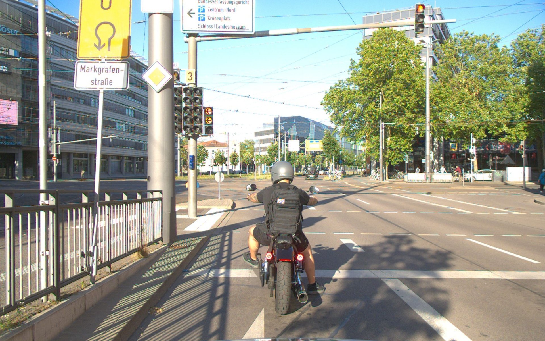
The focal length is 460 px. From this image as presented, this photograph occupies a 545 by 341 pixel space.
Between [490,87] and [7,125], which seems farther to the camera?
[7,125]

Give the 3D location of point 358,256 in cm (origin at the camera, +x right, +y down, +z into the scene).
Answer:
(145, 151, 820)

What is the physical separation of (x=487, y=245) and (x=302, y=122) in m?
34.4

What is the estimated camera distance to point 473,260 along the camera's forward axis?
25.8 ft

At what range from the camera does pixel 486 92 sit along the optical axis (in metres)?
63.0

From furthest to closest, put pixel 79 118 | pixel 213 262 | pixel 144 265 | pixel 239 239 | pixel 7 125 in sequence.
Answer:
pixel 79 118
pixel 7 125
pixel 239 239
pixel 213 262
pixel 144 265

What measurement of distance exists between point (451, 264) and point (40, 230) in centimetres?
620

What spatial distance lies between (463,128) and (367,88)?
13.5m

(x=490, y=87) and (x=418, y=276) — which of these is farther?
(x=490, y=87)

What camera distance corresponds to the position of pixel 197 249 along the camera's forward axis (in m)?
8.24

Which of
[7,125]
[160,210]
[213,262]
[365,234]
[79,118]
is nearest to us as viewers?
[213,262]

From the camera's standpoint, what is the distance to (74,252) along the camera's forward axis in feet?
15.0

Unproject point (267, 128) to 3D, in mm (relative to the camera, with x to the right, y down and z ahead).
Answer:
(-949, -3807, 46913)

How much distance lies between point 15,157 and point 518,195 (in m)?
72.1

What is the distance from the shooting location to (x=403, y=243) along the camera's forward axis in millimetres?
9628

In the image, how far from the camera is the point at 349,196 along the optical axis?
24934 millimetres

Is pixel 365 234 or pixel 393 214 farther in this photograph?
pixel 393 214

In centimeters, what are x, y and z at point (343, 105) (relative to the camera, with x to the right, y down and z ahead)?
(935, -829, 6398)

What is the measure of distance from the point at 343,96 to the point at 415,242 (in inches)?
2167

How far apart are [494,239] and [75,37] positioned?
9316mm

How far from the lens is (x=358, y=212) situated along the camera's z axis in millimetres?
16405

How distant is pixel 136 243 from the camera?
21.8ft

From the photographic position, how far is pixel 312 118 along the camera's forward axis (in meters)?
37.4
